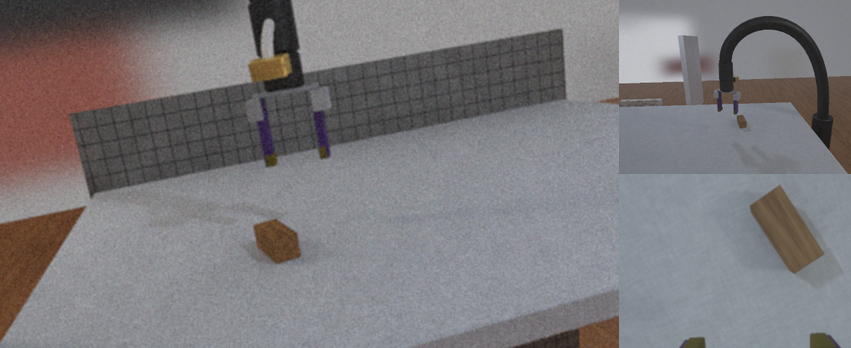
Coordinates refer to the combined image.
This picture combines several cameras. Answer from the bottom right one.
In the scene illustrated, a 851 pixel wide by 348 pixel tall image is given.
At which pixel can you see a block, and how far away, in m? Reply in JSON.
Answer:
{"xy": [786, 230], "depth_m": 0.173}

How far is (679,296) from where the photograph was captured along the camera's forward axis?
8.75 inches

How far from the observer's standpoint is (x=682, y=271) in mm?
221

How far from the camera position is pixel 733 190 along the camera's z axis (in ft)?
0.692

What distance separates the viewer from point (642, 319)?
0.228 m

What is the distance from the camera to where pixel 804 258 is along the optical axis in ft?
0.565

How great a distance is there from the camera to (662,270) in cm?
22.4

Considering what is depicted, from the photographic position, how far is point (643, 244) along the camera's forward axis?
0.225 metres

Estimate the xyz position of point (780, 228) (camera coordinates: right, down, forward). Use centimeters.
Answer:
(4.1, -2.8, 17.4)

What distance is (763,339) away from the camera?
212 millimetres
